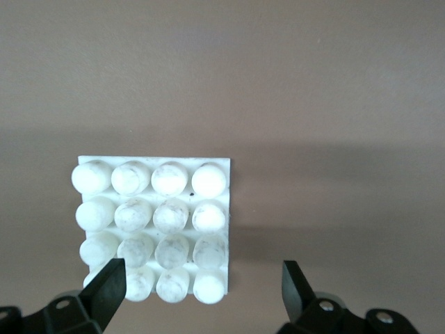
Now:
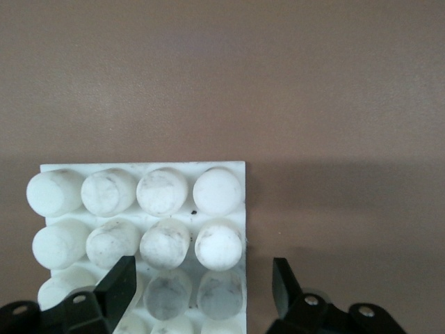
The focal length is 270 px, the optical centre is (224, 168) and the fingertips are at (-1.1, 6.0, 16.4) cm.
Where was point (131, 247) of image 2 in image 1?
[146, 218]
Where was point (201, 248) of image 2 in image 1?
[196, 219]
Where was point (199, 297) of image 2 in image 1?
[194, 253]
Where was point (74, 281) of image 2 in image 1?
[105, 241]
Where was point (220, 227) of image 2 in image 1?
[210, 205]
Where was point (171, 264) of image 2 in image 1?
[175, 230]
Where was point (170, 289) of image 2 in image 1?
[173, 248]
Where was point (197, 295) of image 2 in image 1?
[193, 252]
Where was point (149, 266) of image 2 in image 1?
[159, 231]
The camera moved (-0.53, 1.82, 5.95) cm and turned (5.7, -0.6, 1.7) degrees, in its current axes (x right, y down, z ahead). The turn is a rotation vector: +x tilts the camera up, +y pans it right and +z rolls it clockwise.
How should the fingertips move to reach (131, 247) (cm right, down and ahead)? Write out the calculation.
Match in image 1: (146, 218)
Lens distortion: small
Corrected for the turn = (146, 218) rotated by (-5.7, 0.6, -1.7) degrees = (149, 249)
Disparity in x = 149 - 131 = 18 px
Pixels from centre = 149 - 224 = -75 px
Depth = (focal length × move right - pixels from centre × move ahead) / disparity = (270 × (-0.53) - (-75) × 5.95) / 18 = (-143.1 - (-446.25)) / 18 = 303.15 / 18 = 16.8 cm
Right of the camera = (x - centre x) × depth / focal length = (131 - 224) × 16.8 / 270 = -5.8 cm
Down from the camera = (y - centre y) × depth / focal length = (247 - 168) × 16.8 / 270 = 4.9 cm
Offset = (right, down, depth) - fingertips = (-5.8, 4.9, 16.8) - (-1.1, 6.0, 16.4) = (-4.7, -1.1, 0.4) cm
Would the fingertips close on that exact spot? maybe
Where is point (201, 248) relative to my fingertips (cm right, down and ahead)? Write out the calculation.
Match in image 1: (196, 219)
Lens distortion: small
Corrected for the turn = (196, 219) rotated by (-5.7, 0.6, -1.7) degrees = (200, 248)
Disparity in x = 200 - 201 = -1 px, too small to triangulate
Depth ≈ 15.3 cm
Right of the camera = (x - centre x) × depth / focal length = (201 - 224) × 15.3 / 270 = -1.3 cm
Down from the camera = (y - centre y) × depth / focal length = (248 - 168) × 15.3 / 270 = 4.5 cm
Offset = (right, down, depth) - fingertips = (-1.3, 4.5, 15.3) - (-1.1, 6.0, 16.4) = (-0.2, -1.5, -1.1) cm
Would the fingertips close on that exact spot? maybe
